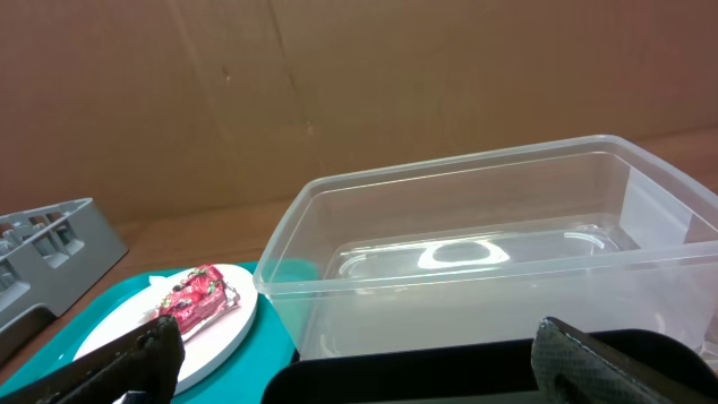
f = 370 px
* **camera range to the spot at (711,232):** 231 mm.
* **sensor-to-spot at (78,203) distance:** 572 mm.
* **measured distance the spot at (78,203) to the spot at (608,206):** 721 mm.
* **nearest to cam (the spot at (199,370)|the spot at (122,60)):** The spot at (199,370).
